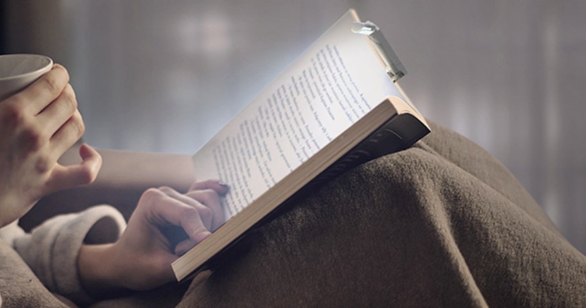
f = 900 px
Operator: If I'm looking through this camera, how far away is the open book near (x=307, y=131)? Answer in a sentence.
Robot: The range from the camera to the open book near (x=307, y=131) is 64.6 cm.
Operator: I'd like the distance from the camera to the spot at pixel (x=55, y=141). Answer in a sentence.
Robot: The picture puts the spot at pixel (x=55, y=141) at a depth of 63.2 cm.
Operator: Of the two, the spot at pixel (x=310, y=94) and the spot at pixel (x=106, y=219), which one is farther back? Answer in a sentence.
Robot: Of the spot at pixel (x=310, y=94) and the spot at pixel (x=106, y=219), the camera is farther from the spot at pixel (x=106, y=219).
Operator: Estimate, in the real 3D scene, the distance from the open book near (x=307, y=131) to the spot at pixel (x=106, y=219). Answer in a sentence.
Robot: Taking depth into account, the open book near (x=307, y=131) and the spot at pixel (x=106, y=219) are 23.2 cm apart.
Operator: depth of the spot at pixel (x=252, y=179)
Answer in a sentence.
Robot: In camera coordinates, the spot at pixel (x=252, y=179) has a depth of 66.4 cm.
